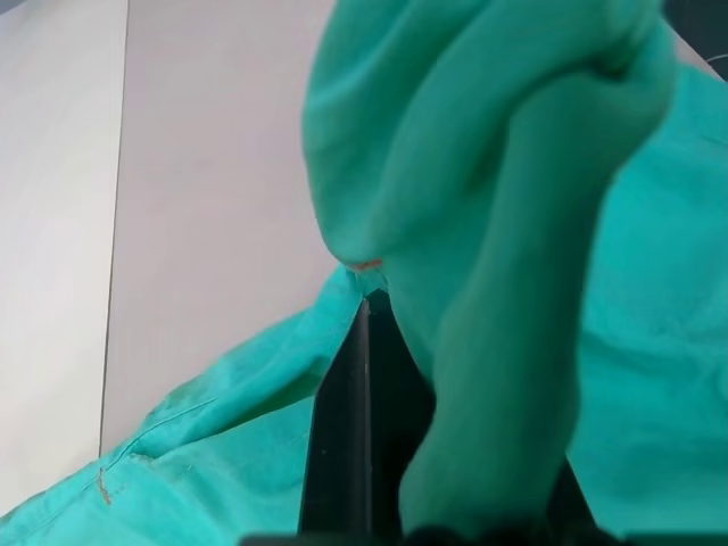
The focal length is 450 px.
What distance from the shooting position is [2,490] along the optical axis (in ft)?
0.836

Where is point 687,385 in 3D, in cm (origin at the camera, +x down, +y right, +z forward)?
(3.9, 11.6, 15.5)

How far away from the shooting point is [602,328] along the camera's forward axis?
0.167 metres

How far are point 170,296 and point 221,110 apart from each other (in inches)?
6.00

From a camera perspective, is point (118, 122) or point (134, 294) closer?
point (134, 294)

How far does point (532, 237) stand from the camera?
0.095m

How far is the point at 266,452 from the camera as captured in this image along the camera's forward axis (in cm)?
17.5

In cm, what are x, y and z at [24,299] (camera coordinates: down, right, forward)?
(1.8, -24.6, 32.0)

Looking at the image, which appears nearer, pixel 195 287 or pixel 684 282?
pixel 684 282

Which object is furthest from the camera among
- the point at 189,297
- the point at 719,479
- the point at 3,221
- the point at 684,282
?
the point at 3,221

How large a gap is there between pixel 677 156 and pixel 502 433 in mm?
194

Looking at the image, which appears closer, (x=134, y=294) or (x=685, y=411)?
(x=685, y=411)

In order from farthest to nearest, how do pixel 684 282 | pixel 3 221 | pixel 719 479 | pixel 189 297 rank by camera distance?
1. pixel 3 221
2. pixel 189 297
3. pixel 684 282
4. pixel 719 479

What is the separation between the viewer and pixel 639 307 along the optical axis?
0.555ft

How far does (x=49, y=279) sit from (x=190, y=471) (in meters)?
0.224

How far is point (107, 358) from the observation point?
0.891 ft

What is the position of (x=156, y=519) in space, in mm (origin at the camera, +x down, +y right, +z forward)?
(103, -86, 185)

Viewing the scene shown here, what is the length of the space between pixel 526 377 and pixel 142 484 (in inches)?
7.12

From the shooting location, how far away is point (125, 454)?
0.199 metres

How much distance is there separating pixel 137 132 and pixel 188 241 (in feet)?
0.457

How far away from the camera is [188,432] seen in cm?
19.4

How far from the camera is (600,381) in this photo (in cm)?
16.2

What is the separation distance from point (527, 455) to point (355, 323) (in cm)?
3.6
